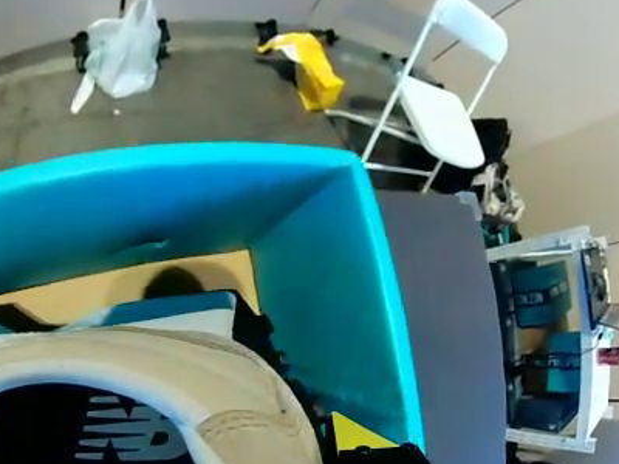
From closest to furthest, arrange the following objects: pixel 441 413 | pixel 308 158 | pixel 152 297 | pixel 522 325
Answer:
pixel 308 158, pixel 152 297, pixel 441 413, pixel 522 325

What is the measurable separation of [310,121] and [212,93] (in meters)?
0.42

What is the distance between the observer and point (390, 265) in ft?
0.38

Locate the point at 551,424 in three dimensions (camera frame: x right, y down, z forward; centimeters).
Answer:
(92.4, 66.0, 80.6)

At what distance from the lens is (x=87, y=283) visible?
0.18 metres

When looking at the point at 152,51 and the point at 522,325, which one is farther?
the point at 522,325

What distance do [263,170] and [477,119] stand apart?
161.5cm

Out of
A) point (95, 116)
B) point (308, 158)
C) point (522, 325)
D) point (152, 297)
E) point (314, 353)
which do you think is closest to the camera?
point (308, 158)

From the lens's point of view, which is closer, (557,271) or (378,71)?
(557,271)

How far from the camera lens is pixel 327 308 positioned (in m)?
0.15

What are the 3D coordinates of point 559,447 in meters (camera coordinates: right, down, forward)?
(0.941, 0.728, 0.731)

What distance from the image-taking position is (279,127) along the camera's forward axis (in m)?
1.27

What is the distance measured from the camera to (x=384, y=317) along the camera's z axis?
4.44 inches

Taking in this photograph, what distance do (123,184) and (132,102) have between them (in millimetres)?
1197

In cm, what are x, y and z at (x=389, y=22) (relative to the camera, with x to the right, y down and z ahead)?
(40.1, -111.9, 141.4)

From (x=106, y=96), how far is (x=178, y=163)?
1243 mm

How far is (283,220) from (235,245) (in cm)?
5.3

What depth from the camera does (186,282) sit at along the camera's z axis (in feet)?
0.68

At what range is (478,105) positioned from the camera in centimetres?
171.0

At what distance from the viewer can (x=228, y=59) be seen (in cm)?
126.3

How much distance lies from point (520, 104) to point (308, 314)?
2.01 meters

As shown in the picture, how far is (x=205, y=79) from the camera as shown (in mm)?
1182

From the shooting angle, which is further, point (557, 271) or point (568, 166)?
point (568, 166)
